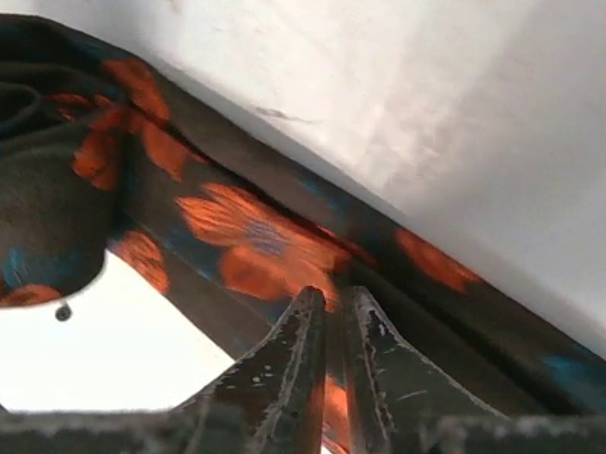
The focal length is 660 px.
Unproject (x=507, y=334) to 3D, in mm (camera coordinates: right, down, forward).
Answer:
(41, 21, 131)

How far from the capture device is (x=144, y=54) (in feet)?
0.54

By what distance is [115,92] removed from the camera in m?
0.17

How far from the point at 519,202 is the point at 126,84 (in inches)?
3.93

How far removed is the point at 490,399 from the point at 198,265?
0.11 m

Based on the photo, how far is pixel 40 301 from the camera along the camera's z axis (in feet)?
0.57

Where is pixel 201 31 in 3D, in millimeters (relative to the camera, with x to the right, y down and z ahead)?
(-23, -45, 150)

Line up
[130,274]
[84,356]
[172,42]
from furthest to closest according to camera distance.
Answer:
[84,356]
[130,274]
[172,42]

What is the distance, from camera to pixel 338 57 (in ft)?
0.43

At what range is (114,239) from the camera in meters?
0.20

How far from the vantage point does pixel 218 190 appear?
0.525ft

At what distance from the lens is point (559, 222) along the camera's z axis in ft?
0.39

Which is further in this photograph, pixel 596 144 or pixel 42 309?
pixel 42 309

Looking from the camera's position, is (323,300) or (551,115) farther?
(323,300)

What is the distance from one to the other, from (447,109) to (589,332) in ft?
0.17

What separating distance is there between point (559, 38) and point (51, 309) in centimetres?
21.6

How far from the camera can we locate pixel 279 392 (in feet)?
0.30

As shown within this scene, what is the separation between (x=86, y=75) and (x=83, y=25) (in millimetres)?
18

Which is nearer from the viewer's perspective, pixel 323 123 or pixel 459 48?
pixel 459 48

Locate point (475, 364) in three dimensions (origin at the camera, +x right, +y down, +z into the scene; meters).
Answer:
(0.036, 0.029, 0.137)

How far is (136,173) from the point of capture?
0.17 metres

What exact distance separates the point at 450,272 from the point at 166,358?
0.12m

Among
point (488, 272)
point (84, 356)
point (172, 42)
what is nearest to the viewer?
point (488, 272)
